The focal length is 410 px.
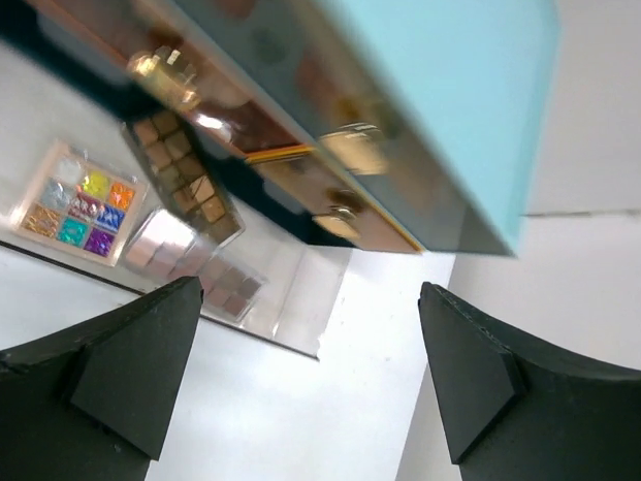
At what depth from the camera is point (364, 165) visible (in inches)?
9.38

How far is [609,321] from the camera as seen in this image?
60.4 centimetres

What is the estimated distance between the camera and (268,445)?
441 mm

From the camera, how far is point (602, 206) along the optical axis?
0.68 m

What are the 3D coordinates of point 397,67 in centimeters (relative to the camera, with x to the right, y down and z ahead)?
(3.7, -8.3, 19.5)

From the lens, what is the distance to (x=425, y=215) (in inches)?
11.85

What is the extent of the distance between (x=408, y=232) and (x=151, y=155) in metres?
0.22

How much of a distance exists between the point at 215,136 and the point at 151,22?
10.0 centimetres

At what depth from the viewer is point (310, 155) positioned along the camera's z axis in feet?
0.89

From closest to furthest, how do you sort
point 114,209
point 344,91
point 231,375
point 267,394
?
point 344,91, point 114,209, point 231,375, point 267,394

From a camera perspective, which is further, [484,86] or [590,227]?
[590,227]

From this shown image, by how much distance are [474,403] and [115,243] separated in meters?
0.30

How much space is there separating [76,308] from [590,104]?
2.020 feet

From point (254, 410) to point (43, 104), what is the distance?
13.13 inches

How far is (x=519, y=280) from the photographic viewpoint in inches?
28.55

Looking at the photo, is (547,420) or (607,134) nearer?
(547,420)

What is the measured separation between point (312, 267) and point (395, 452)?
0.35 m

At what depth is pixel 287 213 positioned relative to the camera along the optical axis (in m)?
0.45

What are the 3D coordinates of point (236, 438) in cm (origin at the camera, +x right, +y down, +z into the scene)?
(-8.5, 20.2, 41.0)

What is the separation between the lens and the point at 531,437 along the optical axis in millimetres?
69

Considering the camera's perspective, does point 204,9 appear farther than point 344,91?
No

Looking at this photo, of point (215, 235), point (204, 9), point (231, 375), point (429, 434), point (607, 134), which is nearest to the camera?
point (204, 9)

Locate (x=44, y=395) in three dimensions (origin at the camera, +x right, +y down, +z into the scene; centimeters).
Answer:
(-4.7, 2.6, 6.8)
